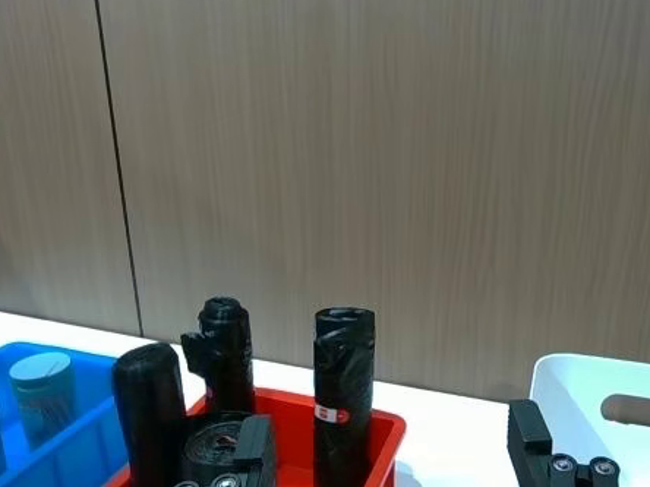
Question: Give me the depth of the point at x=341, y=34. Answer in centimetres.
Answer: approx. 55.0 centimetres

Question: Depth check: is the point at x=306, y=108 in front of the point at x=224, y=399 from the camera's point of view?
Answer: no

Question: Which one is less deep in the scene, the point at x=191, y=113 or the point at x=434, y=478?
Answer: the point at x=434, y=478

